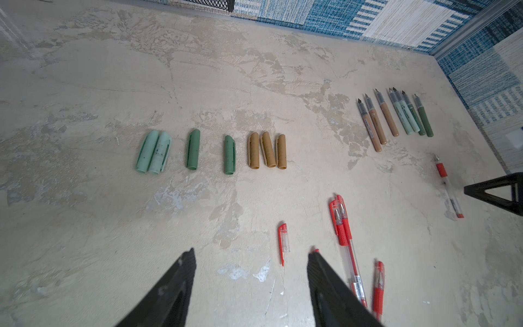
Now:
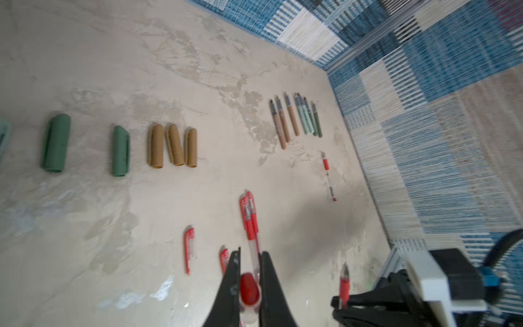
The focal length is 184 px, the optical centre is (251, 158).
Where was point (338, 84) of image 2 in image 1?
[456, 67]
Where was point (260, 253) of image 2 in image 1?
[354, 261]
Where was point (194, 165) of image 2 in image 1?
[284, 167]
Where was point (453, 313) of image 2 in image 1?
out of view
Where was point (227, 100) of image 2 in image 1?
[311, 106]
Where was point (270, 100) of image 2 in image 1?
[358, 100]
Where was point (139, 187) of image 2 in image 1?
[242, 183]
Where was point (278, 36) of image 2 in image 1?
[363, 32]
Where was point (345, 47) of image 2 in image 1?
[464, 18]
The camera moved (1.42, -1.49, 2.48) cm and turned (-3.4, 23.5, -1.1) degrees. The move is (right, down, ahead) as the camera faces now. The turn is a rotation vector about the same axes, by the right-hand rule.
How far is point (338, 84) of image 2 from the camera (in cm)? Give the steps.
Same point in image 1: (456, 67)
Lens distortion: small, but non-square pixels can throw off triangulation
Depth ≈ 82.4 cm
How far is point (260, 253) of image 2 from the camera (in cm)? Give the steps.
Same point in image 1: (354, 261)
Lens distortion: small, but non-square pixels can throw off triangulation
Depth ≈ 30.7 cm
